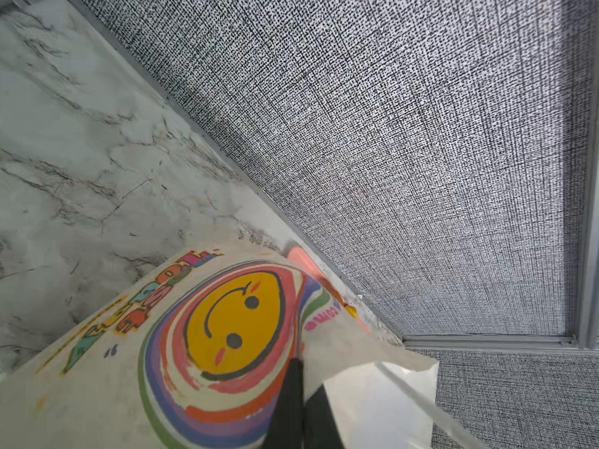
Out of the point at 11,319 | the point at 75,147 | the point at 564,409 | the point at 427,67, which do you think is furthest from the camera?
the point at 564,409

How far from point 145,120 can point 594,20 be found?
51.0cm

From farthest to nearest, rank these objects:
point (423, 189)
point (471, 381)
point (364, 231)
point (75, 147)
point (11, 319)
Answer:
point (471, 381) → point (364, 231) → point (423, 189) → point (75, 147) → point (11, 319)

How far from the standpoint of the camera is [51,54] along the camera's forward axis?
0.28 meters

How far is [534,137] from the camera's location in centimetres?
33.9

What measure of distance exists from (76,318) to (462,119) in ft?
1.65

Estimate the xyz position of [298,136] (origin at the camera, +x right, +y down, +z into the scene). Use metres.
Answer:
(0.000, -0.136, 0.419)

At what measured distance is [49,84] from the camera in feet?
0.88

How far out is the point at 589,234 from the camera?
0.39m

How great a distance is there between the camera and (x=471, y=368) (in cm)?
78.7

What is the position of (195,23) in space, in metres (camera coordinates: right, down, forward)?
(-0.134, -0.242, 0.328)

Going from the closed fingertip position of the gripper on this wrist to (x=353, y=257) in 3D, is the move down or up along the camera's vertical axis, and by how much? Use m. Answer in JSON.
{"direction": "down", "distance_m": 0.028}

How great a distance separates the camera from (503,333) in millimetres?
763

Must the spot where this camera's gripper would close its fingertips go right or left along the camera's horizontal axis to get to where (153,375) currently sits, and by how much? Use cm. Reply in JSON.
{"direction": "left", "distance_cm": 6.7}

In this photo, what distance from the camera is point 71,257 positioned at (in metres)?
0.25

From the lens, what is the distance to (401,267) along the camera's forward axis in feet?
2.07

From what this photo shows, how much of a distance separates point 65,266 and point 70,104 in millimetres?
168

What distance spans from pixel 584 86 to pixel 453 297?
526 mm

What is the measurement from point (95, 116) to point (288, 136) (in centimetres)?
25.5

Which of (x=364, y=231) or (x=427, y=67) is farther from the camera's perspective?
(x=364, y=231)

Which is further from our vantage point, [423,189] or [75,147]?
[423,189]

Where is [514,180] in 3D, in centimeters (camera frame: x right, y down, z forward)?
(33.7, -6.4, 39.2)

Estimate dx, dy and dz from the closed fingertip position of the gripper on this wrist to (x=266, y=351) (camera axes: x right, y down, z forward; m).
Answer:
(-0.014, -0.001, 0.016)

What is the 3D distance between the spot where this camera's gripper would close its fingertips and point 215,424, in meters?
0.04

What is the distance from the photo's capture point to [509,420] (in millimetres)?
675

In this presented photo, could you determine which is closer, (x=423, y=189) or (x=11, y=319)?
(x=11, y=319)

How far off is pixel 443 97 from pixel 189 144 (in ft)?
1.19
